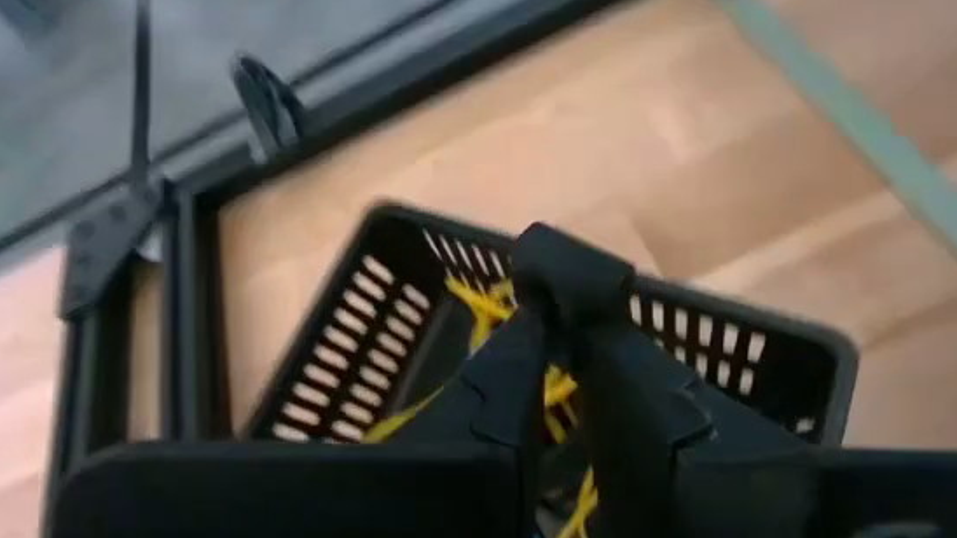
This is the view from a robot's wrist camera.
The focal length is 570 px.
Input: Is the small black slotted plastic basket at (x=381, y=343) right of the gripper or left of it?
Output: left
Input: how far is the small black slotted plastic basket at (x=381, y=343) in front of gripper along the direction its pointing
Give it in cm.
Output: 8.9 cm
